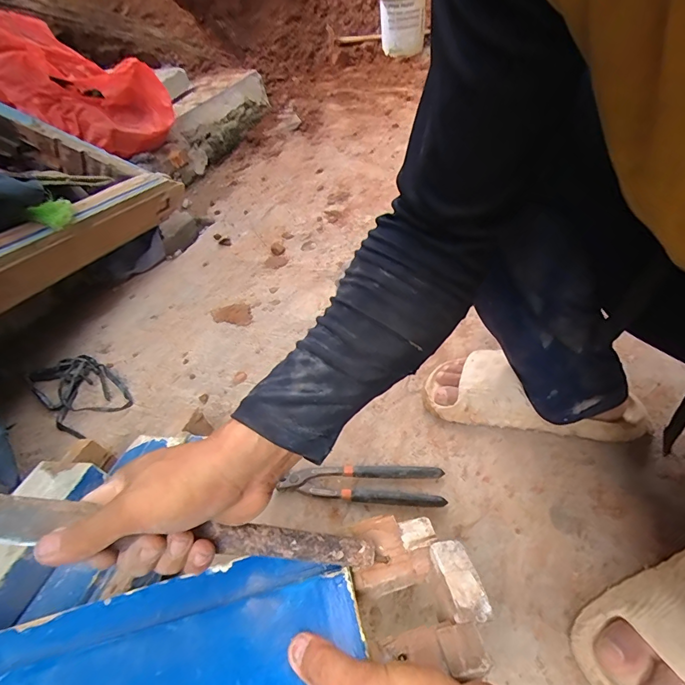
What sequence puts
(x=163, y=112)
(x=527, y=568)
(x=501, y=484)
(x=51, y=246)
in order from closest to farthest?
(x=527, y=568)
(x=501, y=484)
(x=51, y=246)
(x=163, y=112)

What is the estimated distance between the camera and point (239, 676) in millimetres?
279

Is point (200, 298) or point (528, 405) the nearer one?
point (528, 405)

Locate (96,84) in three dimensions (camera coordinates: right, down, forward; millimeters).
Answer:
(-655, -687, 1062)

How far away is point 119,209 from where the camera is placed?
2.770 ft

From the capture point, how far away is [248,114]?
180.7 cm

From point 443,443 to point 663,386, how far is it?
34.5 cm

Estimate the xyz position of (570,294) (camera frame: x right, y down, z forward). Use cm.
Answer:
(24.2, -5.1, 42.4)

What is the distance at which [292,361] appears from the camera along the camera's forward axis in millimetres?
288

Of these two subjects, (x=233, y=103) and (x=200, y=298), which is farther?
(x=233, y=103)

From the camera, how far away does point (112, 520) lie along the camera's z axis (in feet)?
0.797

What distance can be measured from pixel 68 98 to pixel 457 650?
1.399 meters

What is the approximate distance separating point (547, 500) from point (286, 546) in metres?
0.360

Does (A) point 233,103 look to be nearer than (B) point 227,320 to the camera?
No

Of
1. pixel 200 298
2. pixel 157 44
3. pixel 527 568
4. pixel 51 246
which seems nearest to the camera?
pixel 527 568

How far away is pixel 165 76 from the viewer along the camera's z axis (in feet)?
5.160

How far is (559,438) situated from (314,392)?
1.414ft

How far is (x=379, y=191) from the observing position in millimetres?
1211

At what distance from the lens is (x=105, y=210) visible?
817 millimetres

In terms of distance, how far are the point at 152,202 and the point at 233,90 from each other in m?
1.221

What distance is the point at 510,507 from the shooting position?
49.5 centimetres

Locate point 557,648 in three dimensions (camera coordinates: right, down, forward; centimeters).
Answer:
(21.2, 30.1, 39.2)

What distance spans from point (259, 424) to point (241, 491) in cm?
4.5
